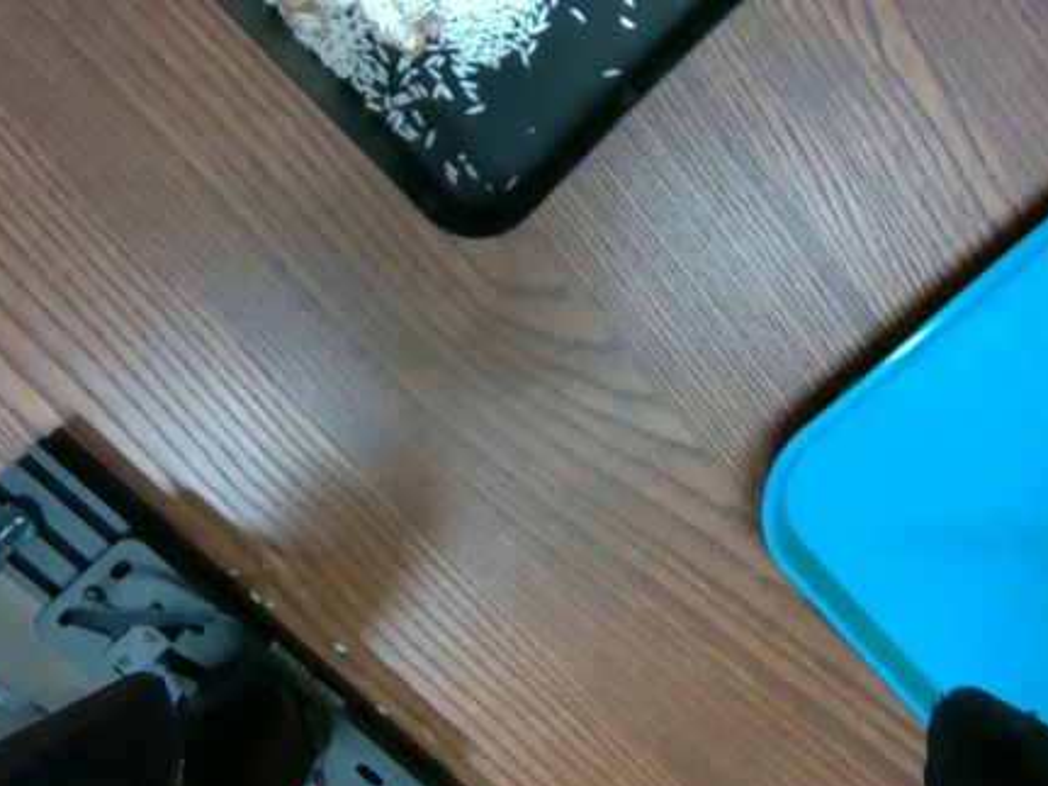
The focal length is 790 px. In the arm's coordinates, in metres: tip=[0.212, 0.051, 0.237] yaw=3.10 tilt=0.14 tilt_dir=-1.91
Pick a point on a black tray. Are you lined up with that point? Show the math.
Black tray: at (550, 98)
Where the gripper would land: (531, 334)
Offset right in the image: about 0.006 m
Offset up in the image: about 0.090 m
Image right, in the arm's axes = (cos(yaw), sin(yaw)) = (cos(3.10), sin(3.10)) = (-0.999, 0.042)
Image up, in the arm's axes = (-sin(yaw), cos(yaw)) = (-0.042, -0.999)
Move = offset right * image right + offset up * image up = 0.006 * (-0.999, 0.042) + 0.090 * (-0.042, -0.999) = (-0.010, -0.090) m
Target = tip + move = (0.212, 0.051) + (-0.010, -0.090) = (0.202, -0.039) m
Distance to move = sqrt((-0.010)^2 + (-0.090)^2) = 0.091 m
Lined up (within 0.02 m)? 0.091 >= 0.02, so no
